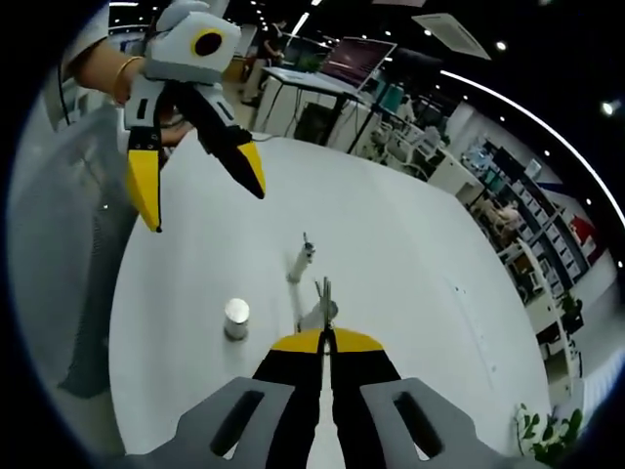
Depth check: is pixel column 195, row 227 in front of pixel column 210, row 401 from the camera's point of view? Answer yes or no. -> No
Which is nearer to us in this shot, pixel column 394, row 122 or pixel column 216, row 312? Reply in plain English. -> Closer: pixel column 216, row 312
What's the 3D distance pixel column 210, row 401 to pixel column 447, row 383? Reply in plain English. -> They're about 0.334 m apart.
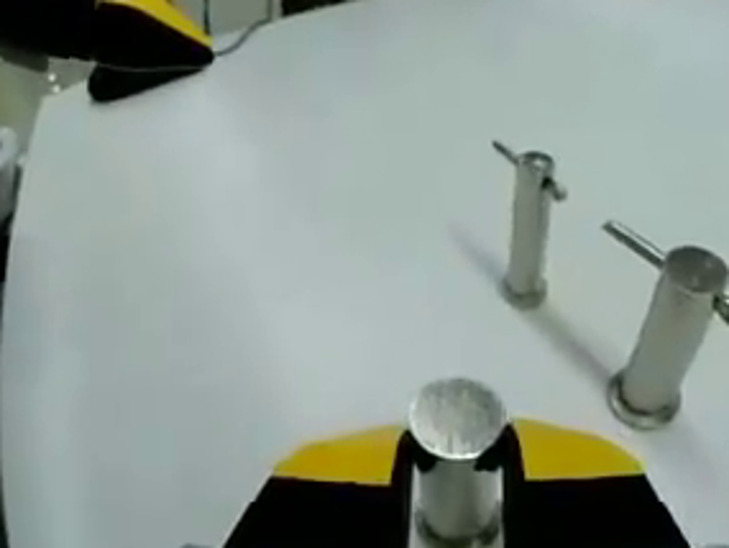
Depth check: is pixel column 310, row 213 in front of pixel column 198, row 367 from the camera's point of view? Answer yes or no. -> No
Which is nearer to us in this shot, pixel column 152, row 546 or pixel column 303, row 216? Reply in plain English. -> Closer: pixel column 152, row 546
What's the 3D distance pixel column 198, row 367 to pixel column 90, row 216? Reply in plain English. -> They're about 0.141 m apart.
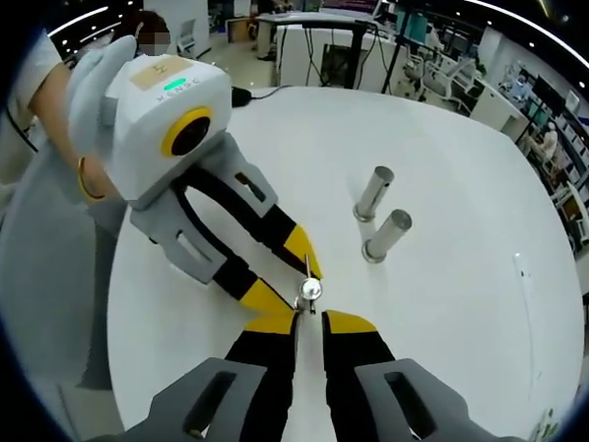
Depth check: is pixel column 176, row 133 in front of pixel column 322, row 246 from the camera's point of view? Answer yes or no. -> Yes
Which is nearer to us in this shot, pixel column 444, row 276 or pixel column 478, row 184? Reply in plain English. -> Closer: pixel column 444, row 276
What's the 3D distance pixel column 345, row 165 to pixel column 444, row 276? Reply in plain English. -> They're about 0.187 m apart.
